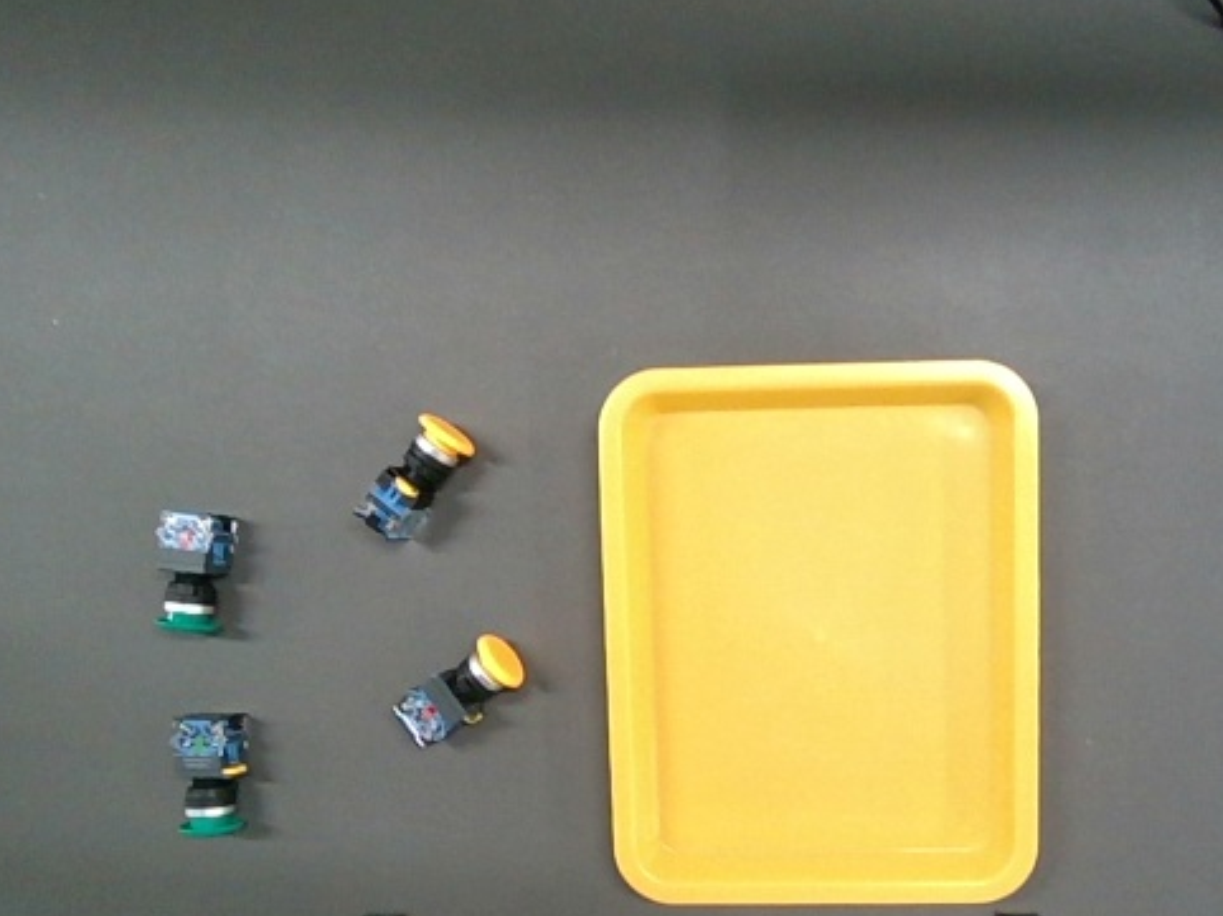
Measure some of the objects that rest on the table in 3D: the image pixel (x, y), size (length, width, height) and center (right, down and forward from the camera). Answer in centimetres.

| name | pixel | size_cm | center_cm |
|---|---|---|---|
| small motor with yellow cap | [399, 501] | [8.1, 3.5, 3.5] | [-11.9, 1.5, 64.9] |
| small motor with yellow cap | [440, 706] | [8.5, 4.0, 3.0] | [-9.4, 15.1, 63.8] |
| yellow tray | [820, 582] | [32.9, 26.2, 3.0] | [13.0, 11.1, 59.3] |

